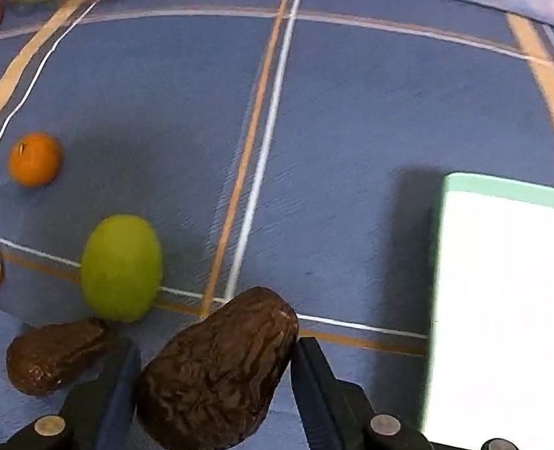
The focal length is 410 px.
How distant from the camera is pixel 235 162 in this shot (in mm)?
228

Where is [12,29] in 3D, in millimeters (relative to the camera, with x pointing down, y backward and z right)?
(-218, -336, -273)

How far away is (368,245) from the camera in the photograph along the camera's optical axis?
0.202m

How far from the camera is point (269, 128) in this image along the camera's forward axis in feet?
0.780

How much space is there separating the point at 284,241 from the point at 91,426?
146mm

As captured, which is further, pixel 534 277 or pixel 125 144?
pixel 125 144

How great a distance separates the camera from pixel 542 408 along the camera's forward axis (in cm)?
15.6

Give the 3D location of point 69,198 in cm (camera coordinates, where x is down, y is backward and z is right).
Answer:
(-1.7, -22.3, -12.3)

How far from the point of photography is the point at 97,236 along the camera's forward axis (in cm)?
17.5

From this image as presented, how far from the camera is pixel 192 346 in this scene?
0.101 metres

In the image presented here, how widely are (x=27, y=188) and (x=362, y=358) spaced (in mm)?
224

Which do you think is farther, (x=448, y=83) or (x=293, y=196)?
(x=448, y=83)

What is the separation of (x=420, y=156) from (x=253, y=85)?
0.113 metres

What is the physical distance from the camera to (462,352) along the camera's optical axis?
6.80 inches

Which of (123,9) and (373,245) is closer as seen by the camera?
(373,245)

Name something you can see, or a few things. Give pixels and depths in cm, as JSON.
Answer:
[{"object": "dark wrinkled avocado", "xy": [217, 378], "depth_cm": 9.5}]

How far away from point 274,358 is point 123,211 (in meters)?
0.147

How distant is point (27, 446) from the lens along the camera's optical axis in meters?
0.058
